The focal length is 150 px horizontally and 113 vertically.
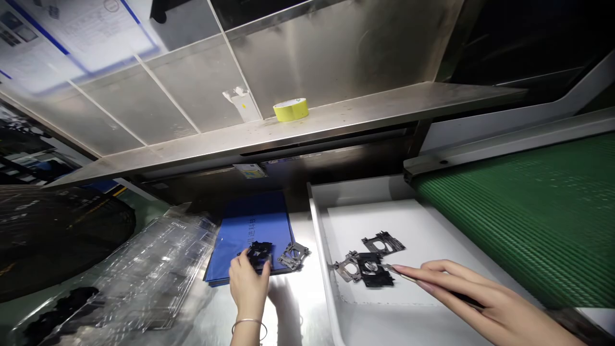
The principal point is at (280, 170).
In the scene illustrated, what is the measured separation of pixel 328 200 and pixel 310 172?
177 millimetres

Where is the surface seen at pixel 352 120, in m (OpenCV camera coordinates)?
(0.134, -0.124, 0.282)

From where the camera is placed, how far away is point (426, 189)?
374 mm

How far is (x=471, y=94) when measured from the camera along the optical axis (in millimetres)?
251

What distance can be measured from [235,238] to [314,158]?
48.8 centimetres

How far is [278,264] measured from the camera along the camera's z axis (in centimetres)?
41.9

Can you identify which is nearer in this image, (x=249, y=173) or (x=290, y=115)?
(x=290, y=115)

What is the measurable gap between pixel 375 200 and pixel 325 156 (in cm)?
27.5

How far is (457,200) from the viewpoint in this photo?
12.62 inches

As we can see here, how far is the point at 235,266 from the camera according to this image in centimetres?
34.4

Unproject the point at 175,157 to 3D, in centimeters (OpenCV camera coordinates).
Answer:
(-25.1, -4.1, 35.8)

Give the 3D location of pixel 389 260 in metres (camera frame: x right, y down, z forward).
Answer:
(0.265, 0.291, 0.370)

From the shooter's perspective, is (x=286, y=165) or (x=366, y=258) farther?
(x=286, y=165)

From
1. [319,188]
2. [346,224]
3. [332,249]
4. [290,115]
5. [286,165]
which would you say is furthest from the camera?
[286,165]

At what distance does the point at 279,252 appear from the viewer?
0.453 m

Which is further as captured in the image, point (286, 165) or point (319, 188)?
point (286, 165)

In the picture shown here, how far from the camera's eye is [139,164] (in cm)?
38.8

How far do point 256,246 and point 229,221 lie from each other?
7.86 inches

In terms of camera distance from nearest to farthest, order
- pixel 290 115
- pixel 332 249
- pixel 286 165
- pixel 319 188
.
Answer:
pixel 290 115 < pixel 332 249 < pixel 319 188 < pixel 286 165

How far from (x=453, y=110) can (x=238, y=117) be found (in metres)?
0.467

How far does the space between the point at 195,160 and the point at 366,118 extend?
36.4 centimetres

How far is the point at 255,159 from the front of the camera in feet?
1.913

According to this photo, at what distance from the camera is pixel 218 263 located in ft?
1.541
